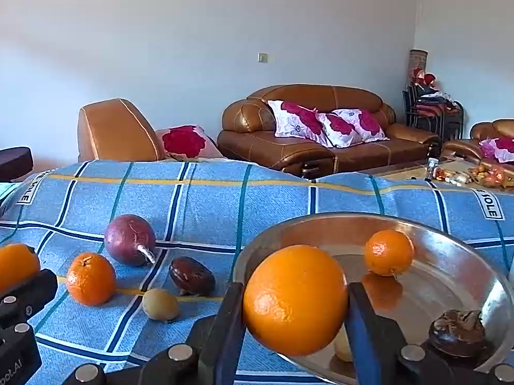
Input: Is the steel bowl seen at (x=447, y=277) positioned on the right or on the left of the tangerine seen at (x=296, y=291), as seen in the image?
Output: right
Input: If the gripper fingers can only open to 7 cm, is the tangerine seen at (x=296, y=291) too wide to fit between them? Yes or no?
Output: no
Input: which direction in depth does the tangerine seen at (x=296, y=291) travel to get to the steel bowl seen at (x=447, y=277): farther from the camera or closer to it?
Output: farther
